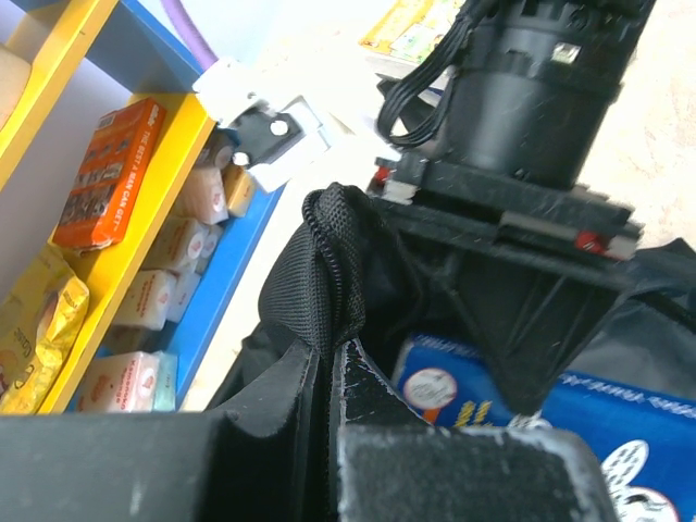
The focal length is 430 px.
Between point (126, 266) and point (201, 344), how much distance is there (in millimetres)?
143

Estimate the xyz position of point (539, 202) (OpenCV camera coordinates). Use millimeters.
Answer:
(63, -21, 143)

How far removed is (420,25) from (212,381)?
1.516 ft

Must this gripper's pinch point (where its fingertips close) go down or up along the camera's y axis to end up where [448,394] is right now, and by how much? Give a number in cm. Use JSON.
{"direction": "down", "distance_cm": 3.6}

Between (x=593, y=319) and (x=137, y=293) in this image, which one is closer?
(x=593, y=319)

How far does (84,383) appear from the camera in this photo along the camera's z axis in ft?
1.677

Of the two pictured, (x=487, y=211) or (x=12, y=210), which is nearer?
(x=487, y=211)

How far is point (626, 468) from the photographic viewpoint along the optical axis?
0.642 feet

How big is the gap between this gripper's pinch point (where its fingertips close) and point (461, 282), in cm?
5.9

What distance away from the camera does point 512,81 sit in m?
0.143

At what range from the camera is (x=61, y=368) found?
0.414 metres

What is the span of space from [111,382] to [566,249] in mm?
509

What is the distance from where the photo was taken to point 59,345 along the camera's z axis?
1.329 feet

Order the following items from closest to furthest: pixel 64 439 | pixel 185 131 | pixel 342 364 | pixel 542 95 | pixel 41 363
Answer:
pixel 64 439
pixel 342 364
pixel 542 95
pixel 41 363
pixel 185 131

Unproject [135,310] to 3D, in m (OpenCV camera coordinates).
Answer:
(-0.268, 0.056, 0.513)

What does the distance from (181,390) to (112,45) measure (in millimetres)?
394

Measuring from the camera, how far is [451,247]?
0.163m

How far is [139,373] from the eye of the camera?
0.472 meters

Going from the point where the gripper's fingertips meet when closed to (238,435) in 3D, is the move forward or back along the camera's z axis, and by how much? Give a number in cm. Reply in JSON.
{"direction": "back", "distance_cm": 11.0}

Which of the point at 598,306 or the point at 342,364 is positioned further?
the point at 598,306

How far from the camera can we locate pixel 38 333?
412mm

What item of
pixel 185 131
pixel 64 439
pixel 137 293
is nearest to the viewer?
pixel 64 439

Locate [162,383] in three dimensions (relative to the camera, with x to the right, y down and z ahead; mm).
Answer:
(-226, 139, 494)

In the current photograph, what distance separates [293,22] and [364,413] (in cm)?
78.1

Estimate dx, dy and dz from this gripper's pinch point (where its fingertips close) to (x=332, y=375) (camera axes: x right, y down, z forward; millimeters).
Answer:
(3, 1, -51)

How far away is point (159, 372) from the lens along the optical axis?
495mm

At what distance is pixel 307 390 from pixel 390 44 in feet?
1.473
